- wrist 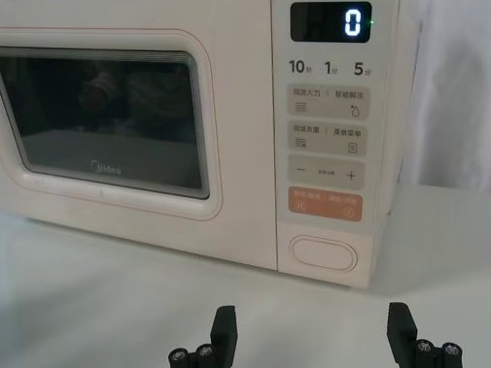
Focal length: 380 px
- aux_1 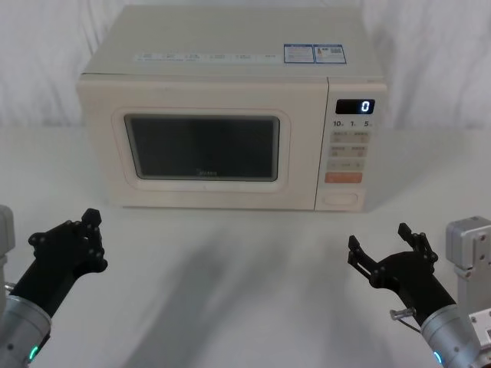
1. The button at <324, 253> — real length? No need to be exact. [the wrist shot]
56mm, roughly.
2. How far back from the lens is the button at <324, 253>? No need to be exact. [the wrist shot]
Maybe 315mm.
